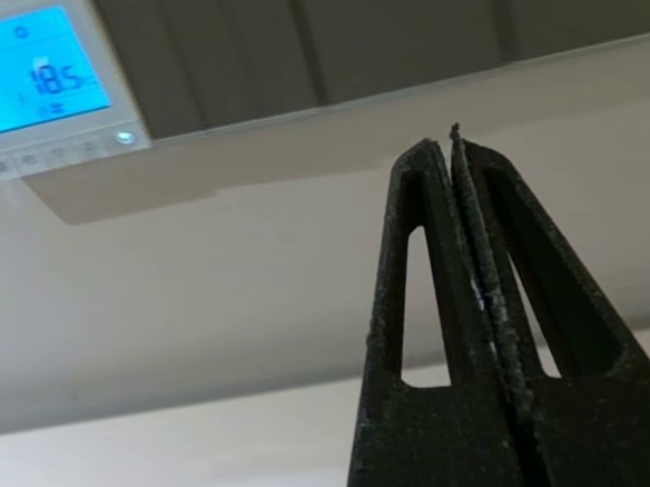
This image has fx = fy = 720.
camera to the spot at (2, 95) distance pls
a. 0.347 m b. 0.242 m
a. 0.347 m

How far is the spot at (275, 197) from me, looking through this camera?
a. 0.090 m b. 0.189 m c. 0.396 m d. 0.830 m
c. 0.396 m

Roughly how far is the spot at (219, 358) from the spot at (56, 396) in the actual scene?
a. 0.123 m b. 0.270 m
a. 0.123 m

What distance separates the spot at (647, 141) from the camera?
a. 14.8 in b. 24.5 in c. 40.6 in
a. 14.8 in

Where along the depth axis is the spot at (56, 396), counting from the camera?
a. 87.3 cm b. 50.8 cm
b. 50.8 cm

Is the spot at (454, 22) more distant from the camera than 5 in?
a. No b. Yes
b. Yes

